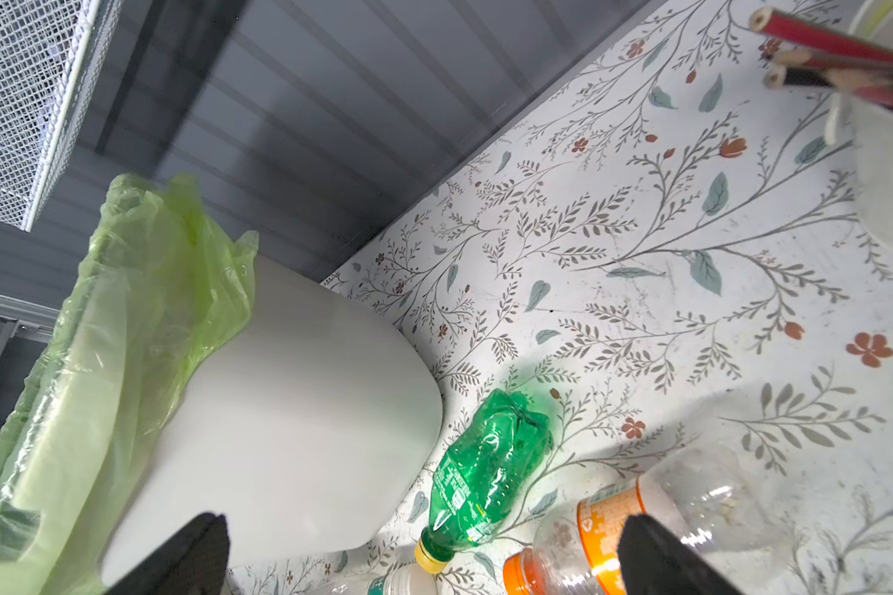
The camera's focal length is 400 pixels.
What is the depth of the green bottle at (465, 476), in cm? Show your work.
Actual span ≈ 6.6 cm
Edges: (441, 461), (511, 505)
Span in the image = √((511 - 441)² + (505 - 461)²) = 83 px
Distance from the camera = focal length · actual span / span in the image = 400 · 6.6 / 83 = 31.8 cm
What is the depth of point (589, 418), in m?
0.307
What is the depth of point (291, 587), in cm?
50.3
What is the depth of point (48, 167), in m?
0.343
